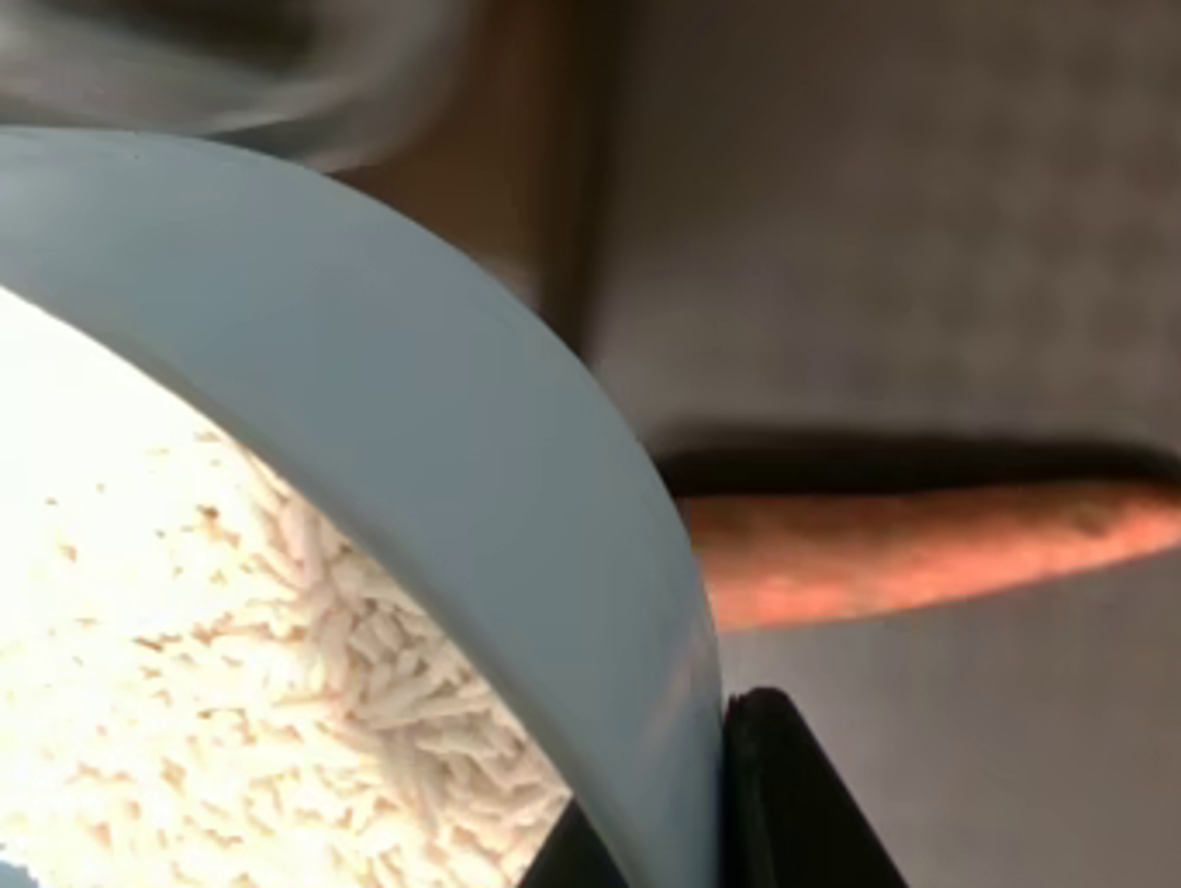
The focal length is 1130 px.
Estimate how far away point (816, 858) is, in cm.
6.4
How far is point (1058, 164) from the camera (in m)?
0.23
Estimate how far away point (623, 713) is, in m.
0.07
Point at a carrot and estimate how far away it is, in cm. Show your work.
Position in the image: (809, 558)
Endpoints: (943, 491), (948, 598)
Size in pixels = √((948 - 943)² + (598 - 491)²) = 107 px
Physical size ≈ 2.2 cm
Depth = focal length × physical size / size in pixels = 1130 × 2.2 / 107 = 23.2 cm
